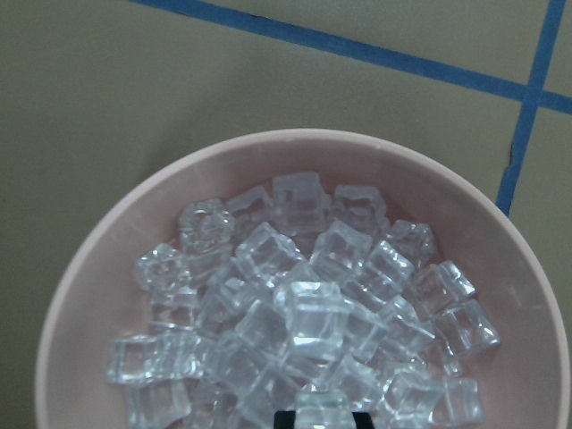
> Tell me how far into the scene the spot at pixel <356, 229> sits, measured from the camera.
about 7.7 in
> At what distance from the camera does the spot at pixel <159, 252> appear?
about 7.8 in
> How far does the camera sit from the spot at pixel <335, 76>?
about 9.6 in
